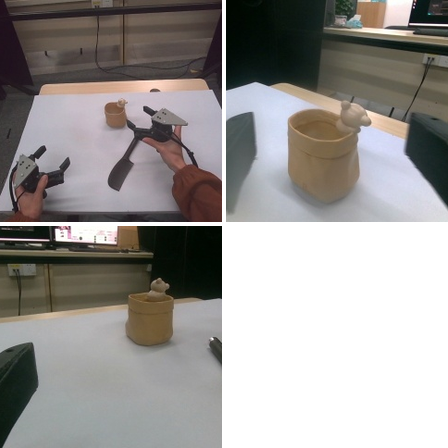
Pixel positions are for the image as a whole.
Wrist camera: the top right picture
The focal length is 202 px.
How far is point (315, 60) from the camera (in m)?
1.308
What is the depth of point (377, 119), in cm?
43.6
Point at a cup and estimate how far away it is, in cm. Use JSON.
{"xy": [323, 156], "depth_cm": 19.0}
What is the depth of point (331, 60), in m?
1.665
